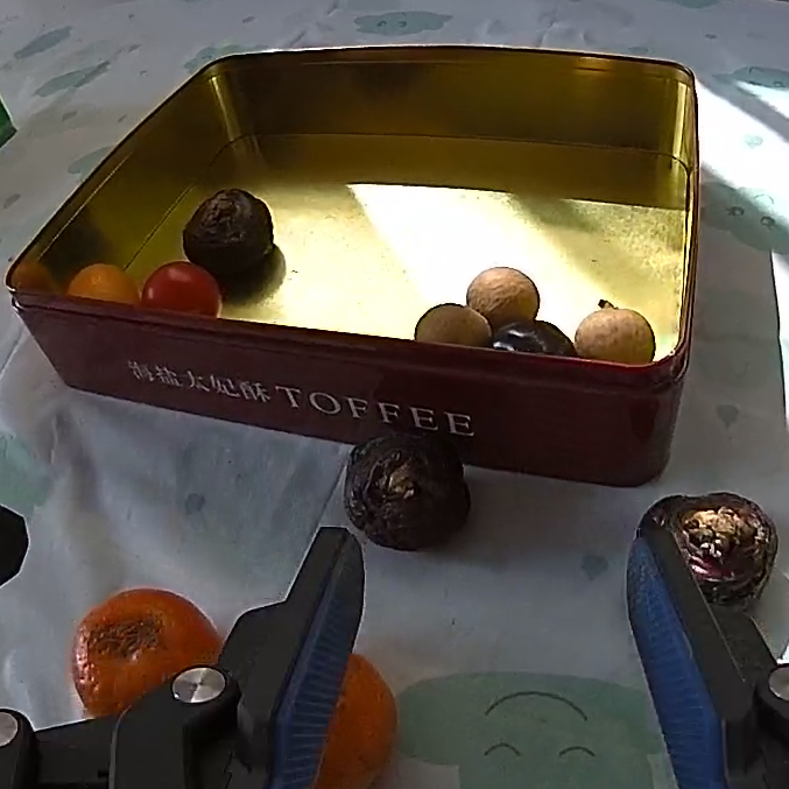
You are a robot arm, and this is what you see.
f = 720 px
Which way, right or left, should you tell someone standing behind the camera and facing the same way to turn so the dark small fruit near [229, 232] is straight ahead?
left
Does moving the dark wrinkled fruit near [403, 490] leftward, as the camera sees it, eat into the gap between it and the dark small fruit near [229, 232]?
yes
